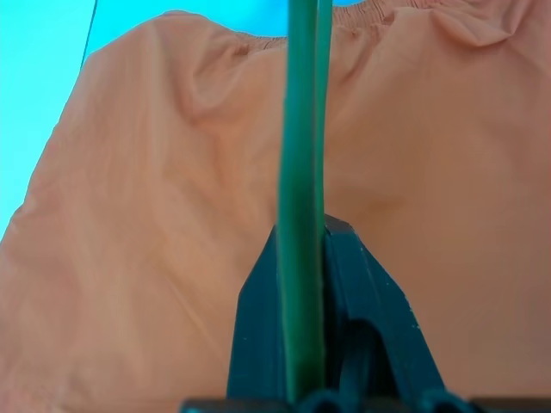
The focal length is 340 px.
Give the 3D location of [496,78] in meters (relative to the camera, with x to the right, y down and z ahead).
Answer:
(0.127, -0.073, 0.190)

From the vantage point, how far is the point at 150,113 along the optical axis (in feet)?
0.73

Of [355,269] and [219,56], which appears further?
[219,56]

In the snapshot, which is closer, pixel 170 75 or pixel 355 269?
pixel 355 269

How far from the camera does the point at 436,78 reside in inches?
7.69

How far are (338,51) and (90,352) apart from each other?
0.24 meters

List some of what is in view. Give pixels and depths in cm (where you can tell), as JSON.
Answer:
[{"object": "shorts", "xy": [155, 215], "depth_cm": 21.3}, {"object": "wire", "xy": [301, 111]}]

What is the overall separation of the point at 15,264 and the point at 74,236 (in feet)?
0.18

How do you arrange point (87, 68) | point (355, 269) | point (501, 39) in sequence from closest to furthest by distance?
point (355, 269)
point (501, 39)
point (87, 68)

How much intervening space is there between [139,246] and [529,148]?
0.23 m

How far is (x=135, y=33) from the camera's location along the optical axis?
0.23 metres

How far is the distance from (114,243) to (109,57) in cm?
12.9

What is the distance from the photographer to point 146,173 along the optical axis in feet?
0.72

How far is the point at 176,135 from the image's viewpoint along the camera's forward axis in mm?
217

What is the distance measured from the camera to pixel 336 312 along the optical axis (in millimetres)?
63

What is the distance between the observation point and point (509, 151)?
184 millimetres

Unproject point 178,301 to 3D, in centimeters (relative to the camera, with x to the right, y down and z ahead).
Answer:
(-5.7, 5.7, 20.5)

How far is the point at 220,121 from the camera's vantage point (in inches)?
8.22
